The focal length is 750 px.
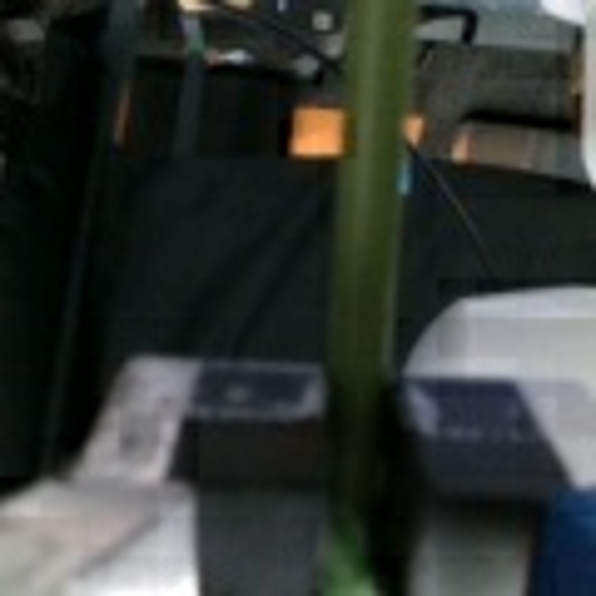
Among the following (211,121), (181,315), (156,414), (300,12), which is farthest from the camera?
(211,121)

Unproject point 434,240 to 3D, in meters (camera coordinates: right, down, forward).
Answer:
(0.157, -0.113, 1.048)

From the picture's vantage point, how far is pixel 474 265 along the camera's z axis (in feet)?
3.399

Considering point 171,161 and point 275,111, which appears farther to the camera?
point 275,111

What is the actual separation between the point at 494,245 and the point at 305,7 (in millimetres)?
689

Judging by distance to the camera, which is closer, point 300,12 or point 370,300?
point 370,300

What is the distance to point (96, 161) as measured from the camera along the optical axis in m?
1.120

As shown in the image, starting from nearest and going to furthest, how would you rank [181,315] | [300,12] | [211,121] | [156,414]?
[156,414], [181,315], [300,12], [211,121]

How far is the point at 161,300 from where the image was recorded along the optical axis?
105.0 centimetres

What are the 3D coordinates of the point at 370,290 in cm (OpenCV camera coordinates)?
(0.5, -0.3, 7.9)

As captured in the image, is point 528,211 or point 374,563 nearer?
point 374,563

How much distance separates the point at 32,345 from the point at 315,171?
0.455 metres

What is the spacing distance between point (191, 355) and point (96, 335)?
0.137 meters

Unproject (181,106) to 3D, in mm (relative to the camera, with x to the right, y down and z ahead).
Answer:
(-315, -482, 1696)

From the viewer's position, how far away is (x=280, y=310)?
3.375 ft

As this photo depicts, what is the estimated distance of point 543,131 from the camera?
6.918 feet

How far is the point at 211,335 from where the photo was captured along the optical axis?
102.8cm

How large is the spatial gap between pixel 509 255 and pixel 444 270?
99 millimetres

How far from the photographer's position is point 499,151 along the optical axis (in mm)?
2111

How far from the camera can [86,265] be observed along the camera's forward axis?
3.509 ft

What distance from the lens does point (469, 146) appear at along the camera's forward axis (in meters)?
2.125

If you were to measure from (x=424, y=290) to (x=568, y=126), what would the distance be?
1.304m

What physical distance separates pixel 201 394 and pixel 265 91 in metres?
2.071
